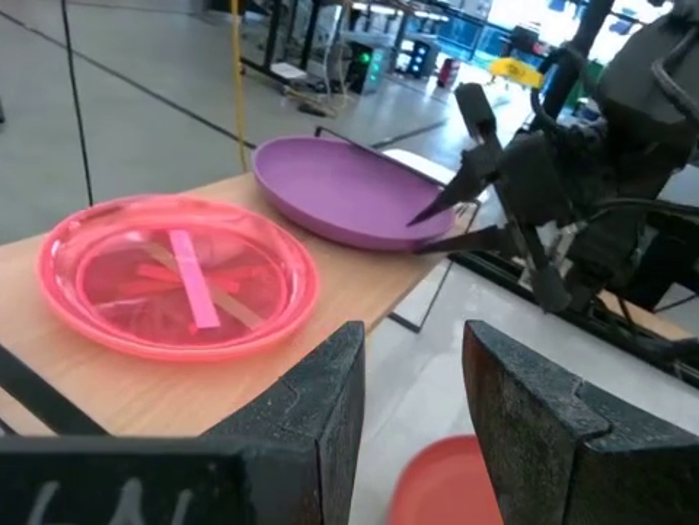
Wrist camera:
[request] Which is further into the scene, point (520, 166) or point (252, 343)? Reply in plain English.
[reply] I think point (520, 166).
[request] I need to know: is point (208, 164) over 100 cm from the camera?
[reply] yes
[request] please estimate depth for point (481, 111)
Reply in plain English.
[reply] Roughly 34.5 cm from the viewpoint.
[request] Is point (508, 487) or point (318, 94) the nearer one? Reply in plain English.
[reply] Point (508, 487) is nearer.
